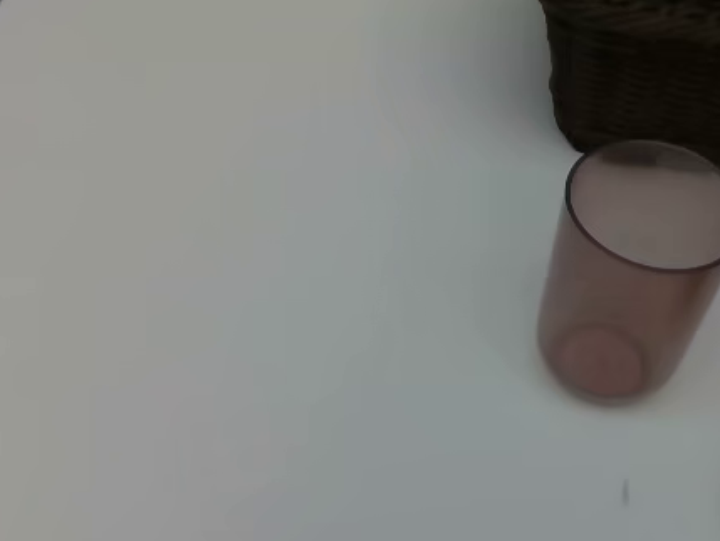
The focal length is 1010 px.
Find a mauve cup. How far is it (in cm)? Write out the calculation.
Pixel: (653, 227)
Edges: (562, 382), (687, 150)
Apparent size = √((687 - 562)² + (382 - 150)²) = 264 px
True size ≈ 10.7 cm
Distance = focal length × true size / apparent size = 1010 × 10.7 / 264 = 40.9 cm
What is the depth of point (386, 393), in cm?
42.7
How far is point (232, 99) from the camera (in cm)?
52.1
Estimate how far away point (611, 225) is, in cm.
40.5
